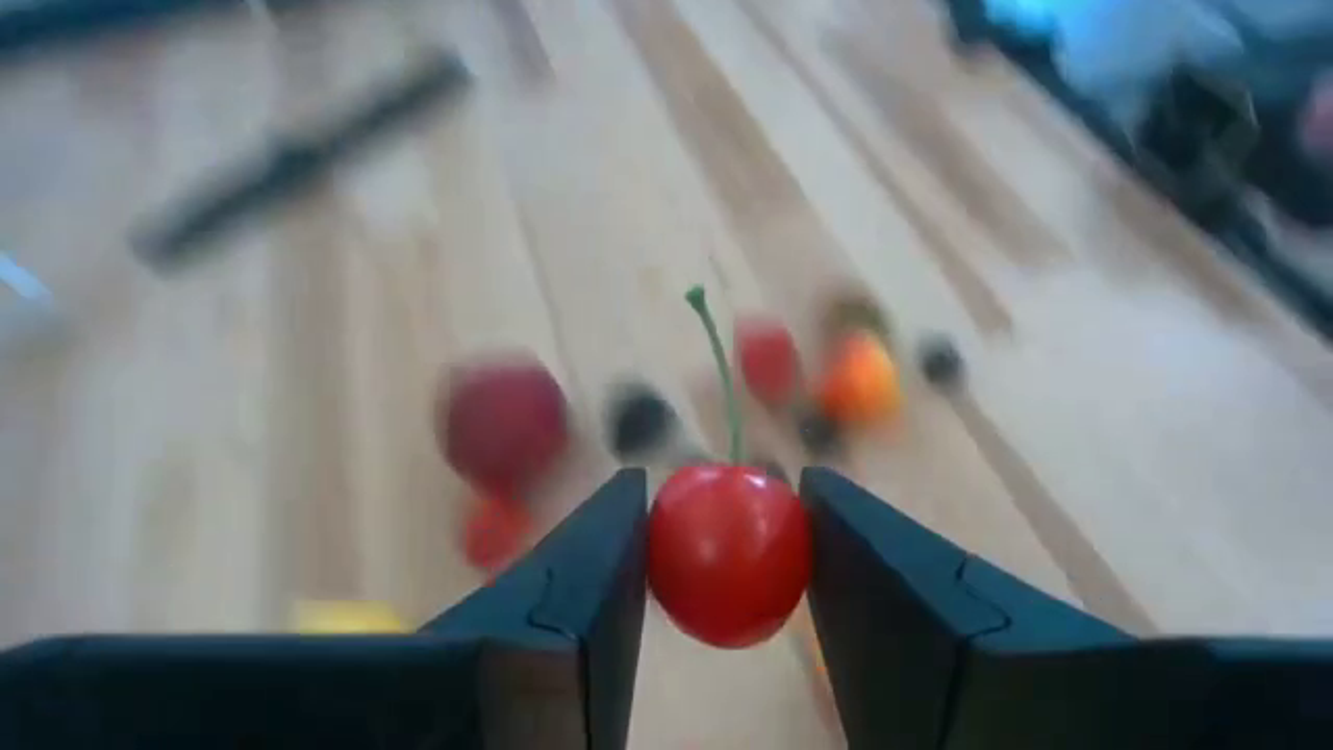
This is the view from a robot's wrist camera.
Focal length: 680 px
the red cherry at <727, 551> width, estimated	0.021 meters
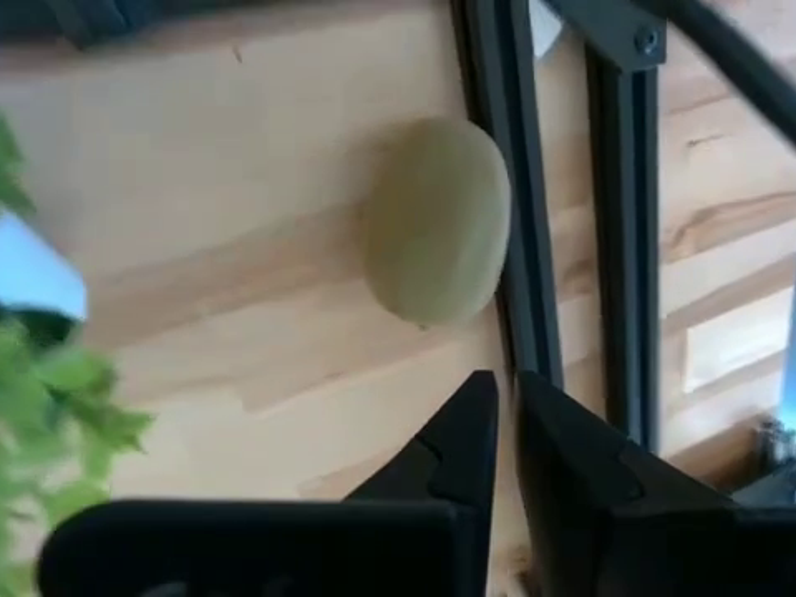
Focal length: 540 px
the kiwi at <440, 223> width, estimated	0.056 meters
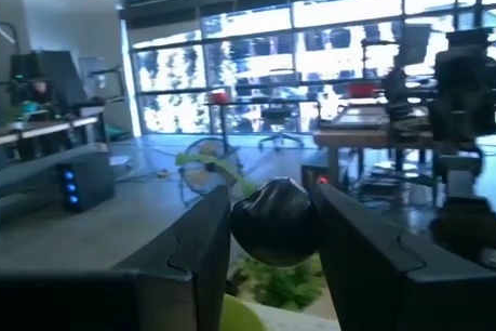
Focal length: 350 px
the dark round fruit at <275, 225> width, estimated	0.023 meters
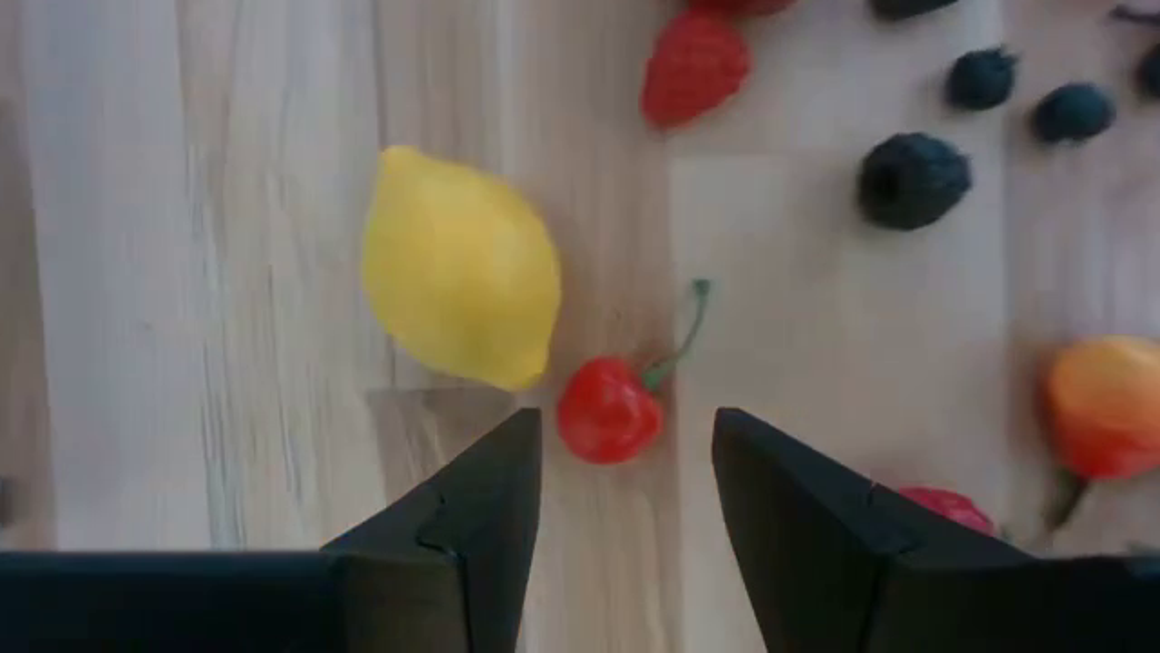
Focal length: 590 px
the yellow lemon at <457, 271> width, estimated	0.043 meters
